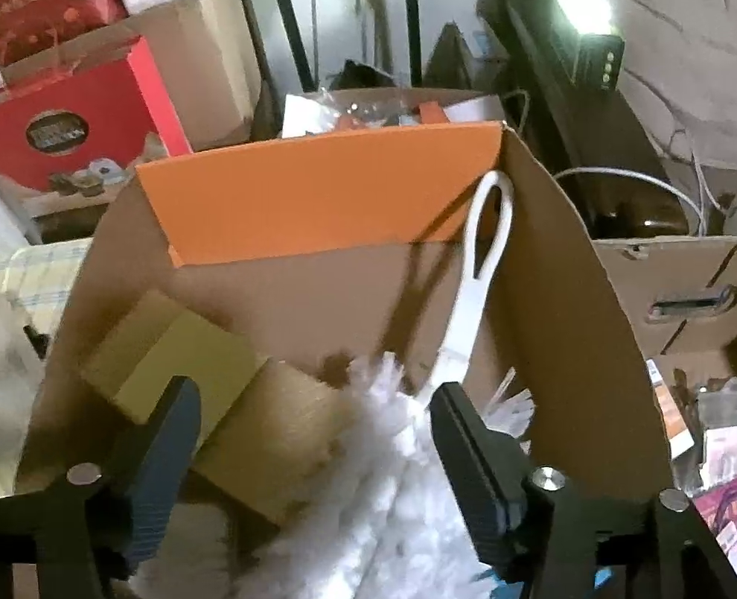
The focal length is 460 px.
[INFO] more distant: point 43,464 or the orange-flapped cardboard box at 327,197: The orange-flapped cardboard box at 327,197.
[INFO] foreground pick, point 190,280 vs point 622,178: Point 190,280.
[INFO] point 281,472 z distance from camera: 16cm.
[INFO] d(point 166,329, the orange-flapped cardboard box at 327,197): 13cm.
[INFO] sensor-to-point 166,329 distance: 20cm.
